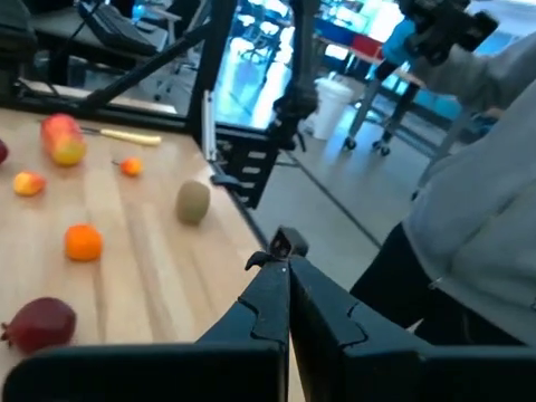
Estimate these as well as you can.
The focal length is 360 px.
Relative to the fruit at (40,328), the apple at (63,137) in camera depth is farther.
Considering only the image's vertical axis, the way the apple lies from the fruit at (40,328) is up.
